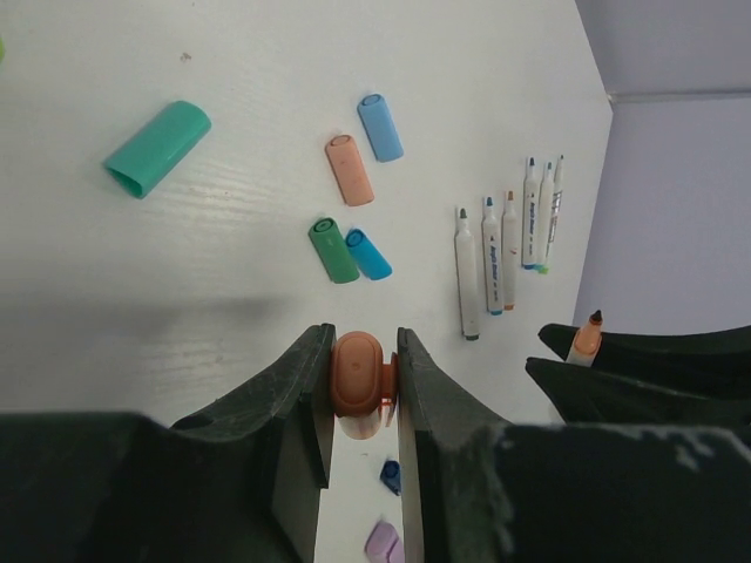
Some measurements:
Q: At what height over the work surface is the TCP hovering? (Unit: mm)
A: About 52 millimeters.
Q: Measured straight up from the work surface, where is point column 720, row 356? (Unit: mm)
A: About 160 millimeters.
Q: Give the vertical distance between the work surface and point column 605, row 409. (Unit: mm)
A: About 112 millimeters.
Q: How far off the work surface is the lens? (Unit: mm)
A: About 133 millimeters.
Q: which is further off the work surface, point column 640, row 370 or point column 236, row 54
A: Point column 640, row 370.
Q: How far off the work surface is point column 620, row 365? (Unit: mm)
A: About 113 millimeters.
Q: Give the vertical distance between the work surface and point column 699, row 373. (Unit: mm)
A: About 153 millimeters.
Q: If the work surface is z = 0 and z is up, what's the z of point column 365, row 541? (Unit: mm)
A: About 0 millimeters.
